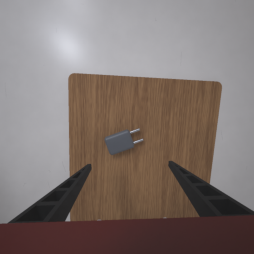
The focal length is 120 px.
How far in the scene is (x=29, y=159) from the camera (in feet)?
0.686

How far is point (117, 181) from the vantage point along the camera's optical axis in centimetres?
22.0

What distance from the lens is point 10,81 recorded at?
193 mm

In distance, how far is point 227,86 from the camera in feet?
0.695

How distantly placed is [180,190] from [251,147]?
158 mm

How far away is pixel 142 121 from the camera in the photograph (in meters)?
0.209

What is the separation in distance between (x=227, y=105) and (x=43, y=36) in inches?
13.08

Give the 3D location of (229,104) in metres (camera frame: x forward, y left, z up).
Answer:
(0.216, -0.187, 0.042)

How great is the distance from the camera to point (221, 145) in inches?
8.83

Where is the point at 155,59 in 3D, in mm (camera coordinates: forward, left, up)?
(200, -49, 114)

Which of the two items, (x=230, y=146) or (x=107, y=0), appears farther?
(x=230, y=146)

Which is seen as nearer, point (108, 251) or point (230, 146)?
point (108, 251)

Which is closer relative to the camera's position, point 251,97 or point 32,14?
point 32,14

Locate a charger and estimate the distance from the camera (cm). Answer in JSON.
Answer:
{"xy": [121, 141], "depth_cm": 19.8}

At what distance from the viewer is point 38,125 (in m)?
0.203

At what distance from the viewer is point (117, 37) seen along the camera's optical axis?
0.635 feet

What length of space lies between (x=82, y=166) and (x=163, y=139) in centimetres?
15.3

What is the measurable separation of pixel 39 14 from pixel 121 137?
0.229 m
